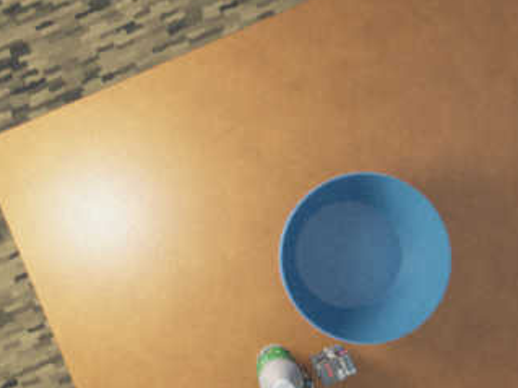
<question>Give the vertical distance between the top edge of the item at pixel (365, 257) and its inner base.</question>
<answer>Approximately 0.107m.</answer>
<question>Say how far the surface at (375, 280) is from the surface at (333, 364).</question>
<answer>Approximately 0.169m.</answer>
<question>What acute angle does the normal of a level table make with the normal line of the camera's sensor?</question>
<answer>Approximately 5°.</answer>
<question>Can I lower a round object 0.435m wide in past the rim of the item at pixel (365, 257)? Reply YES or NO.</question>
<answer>NO.</answer>
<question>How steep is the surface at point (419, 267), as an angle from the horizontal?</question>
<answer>Approximately 66°.</answer>
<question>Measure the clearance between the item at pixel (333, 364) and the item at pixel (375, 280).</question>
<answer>Approximately 0.025m.</answer>
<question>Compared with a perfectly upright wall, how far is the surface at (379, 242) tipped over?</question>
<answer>Approximately 90°.</answer>
